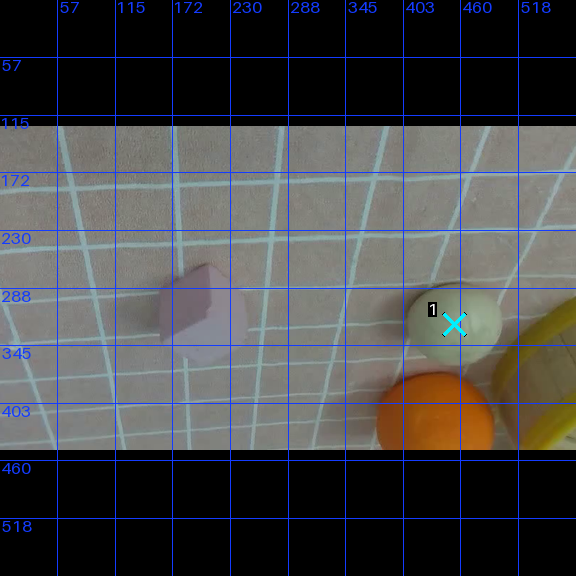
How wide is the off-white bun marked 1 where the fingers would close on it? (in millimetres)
53 mm
